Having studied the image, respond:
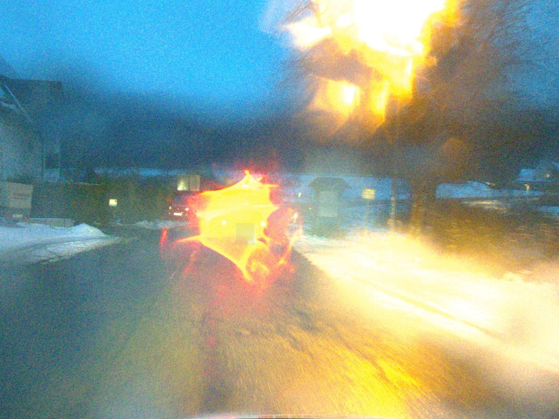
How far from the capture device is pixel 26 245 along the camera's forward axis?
17.3m

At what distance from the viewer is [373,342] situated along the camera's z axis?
6783mm

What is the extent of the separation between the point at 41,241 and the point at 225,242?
612 cm

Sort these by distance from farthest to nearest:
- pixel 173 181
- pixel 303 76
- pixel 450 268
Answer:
pixel 173 181 > pixel 303 76 > pixel 450 268

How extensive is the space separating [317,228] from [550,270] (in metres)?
18.1

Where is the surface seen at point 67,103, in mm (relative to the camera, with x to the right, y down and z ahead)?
(-14291, -6847, 37895)

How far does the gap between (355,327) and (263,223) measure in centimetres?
1081

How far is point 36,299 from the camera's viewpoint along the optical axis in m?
9.00

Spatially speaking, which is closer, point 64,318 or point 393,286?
point 64,318

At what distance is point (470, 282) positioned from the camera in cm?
1043

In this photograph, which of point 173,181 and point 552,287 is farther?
point 173,181

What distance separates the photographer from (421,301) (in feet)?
29.5

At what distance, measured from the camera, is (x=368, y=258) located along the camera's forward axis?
1743cm

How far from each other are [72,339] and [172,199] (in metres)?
34.1

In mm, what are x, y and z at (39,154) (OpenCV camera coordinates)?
(-14938, -3282, 34895)

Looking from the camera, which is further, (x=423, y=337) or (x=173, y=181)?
(x=173, y=181)

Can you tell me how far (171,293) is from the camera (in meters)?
10.00

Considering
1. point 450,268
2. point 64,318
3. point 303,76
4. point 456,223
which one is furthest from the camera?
point 303,76

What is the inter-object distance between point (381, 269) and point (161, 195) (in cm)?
2494

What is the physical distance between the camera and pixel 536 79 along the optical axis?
19.3 m

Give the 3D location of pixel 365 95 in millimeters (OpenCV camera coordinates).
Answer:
(2845, -3607, 18756)

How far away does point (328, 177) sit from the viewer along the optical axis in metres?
28.1

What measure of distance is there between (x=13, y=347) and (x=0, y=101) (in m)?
28.5
